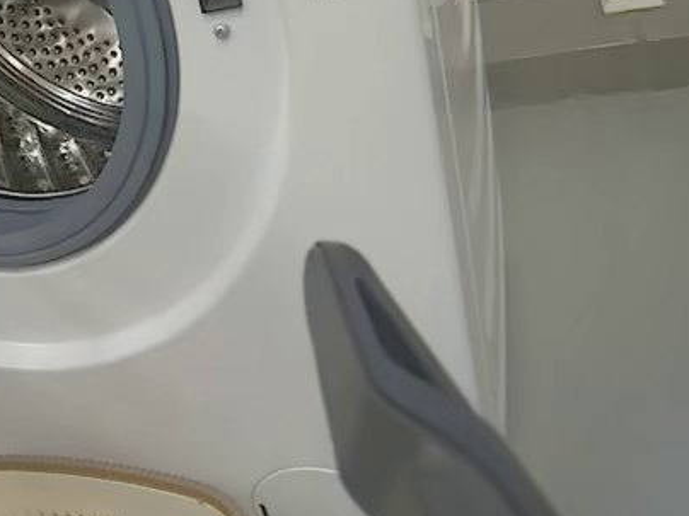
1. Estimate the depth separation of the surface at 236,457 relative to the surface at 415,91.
~185 mm
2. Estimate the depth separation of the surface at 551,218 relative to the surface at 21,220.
~434 mm
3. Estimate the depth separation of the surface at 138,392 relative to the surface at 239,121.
~123 mm
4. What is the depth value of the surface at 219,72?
~436 mm
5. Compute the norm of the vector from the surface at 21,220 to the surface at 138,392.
~142 mm
